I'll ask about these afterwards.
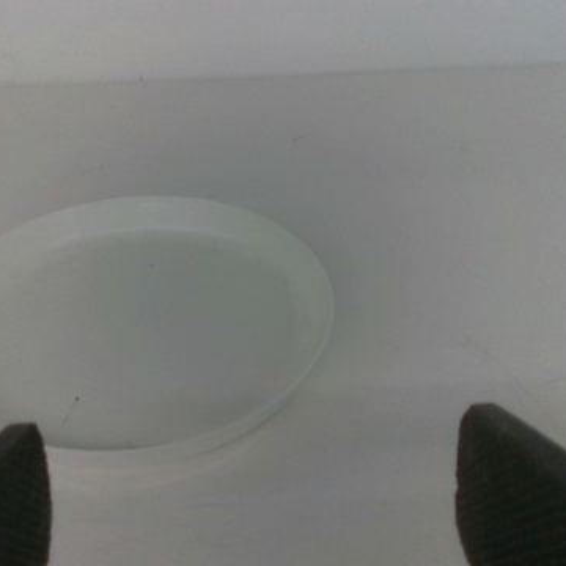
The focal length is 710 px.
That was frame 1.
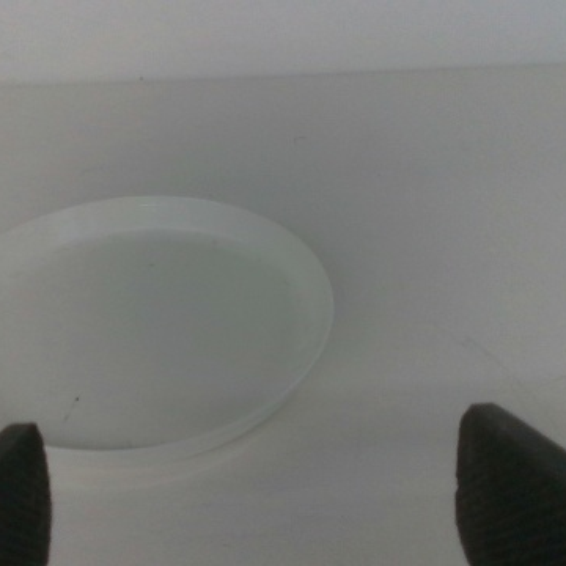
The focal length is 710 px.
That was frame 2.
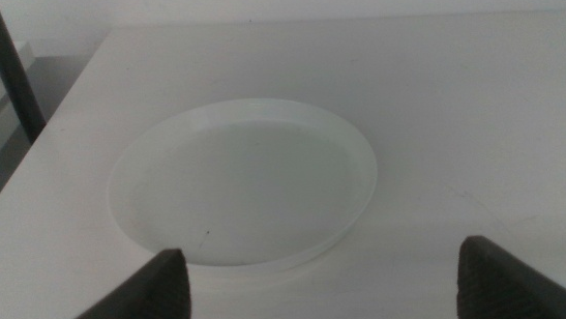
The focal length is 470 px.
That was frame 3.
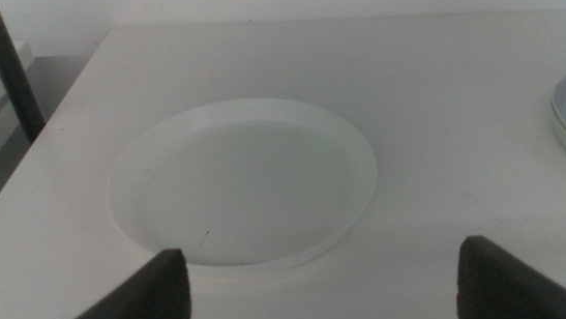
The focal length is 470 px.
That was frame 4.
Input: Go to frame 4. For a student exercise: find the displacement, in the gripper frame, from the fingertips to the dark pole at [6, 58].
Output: left by 24.6 centimeters, up by 1.2 centimeters and forward by 27.6 centimeters
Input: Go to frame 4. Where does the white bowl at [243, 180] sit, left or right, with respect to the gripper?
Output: left
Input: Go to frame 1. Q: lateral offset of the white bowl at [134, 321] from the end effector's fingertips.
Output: left by 5.3 centimeters
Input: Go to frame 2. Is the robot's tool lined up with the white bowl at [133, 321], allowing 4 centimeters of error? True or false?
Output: false
